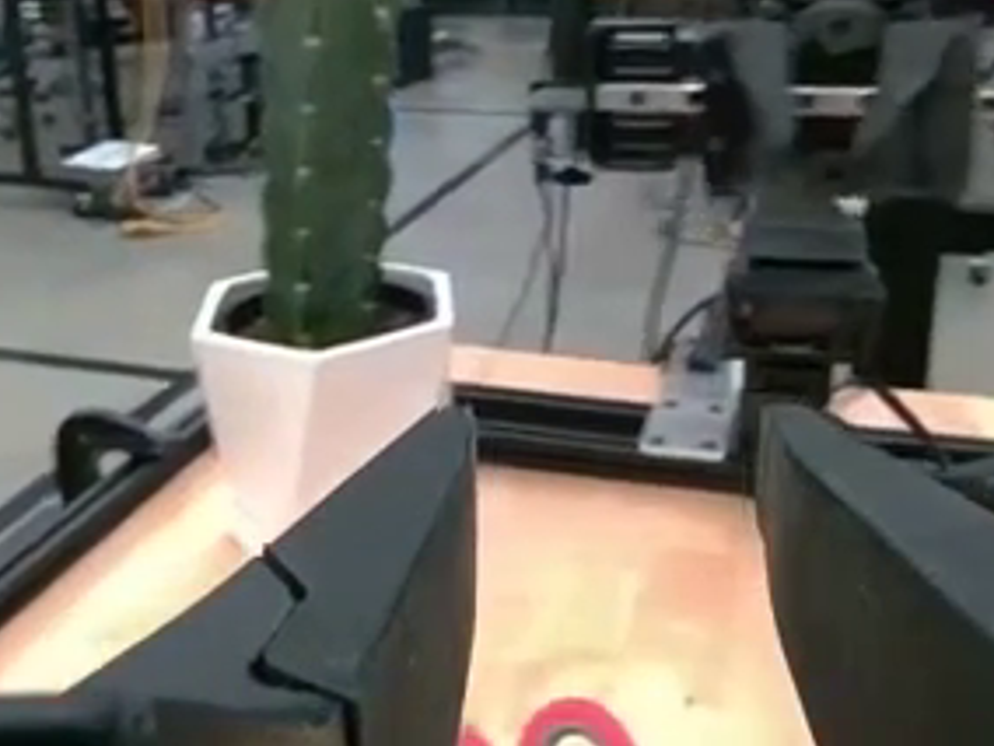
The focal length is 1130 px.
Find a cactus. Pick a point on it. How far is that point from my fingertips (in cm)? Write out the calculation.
Where the fingertips would meet: at (607, 445), depth: about 11.0 cm
Cactus: at (327, 12), depth: about 55.2 cm
Forward = object depth - fingertip depth = 55.2 - 11.0 = 44.2 cm
Right of the fingertips: about -9.6 cm
Down from the fingertips: about -13.4 cm
Distance = sqrt(forward^2 + right^2 + down^2) = sqrt(44.2^2 + (-9.6)^2 + (-13.4)^2) = 47.2 cm
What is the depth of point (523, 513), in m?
0.690
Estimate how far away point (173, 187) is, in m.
5.256
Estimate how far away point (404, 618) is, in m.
0.069
